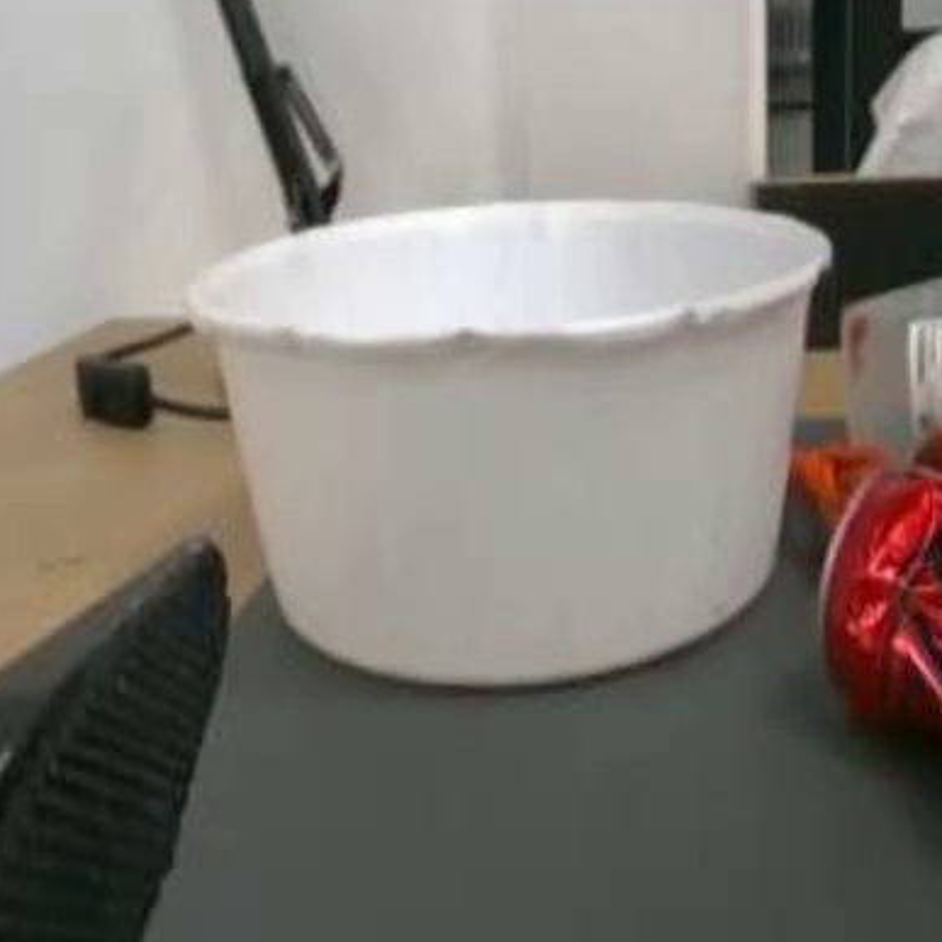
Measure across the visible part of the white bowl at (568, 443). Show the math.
Real size ≈ 18.0 cm
Edge pixels: (237, 443), (789, 443)
Size in pixels = 789 − 237 = 552 px
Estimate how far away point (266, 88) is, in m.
0.710
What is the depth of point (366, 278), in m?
0.508
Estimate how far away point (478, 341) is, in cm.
32.3
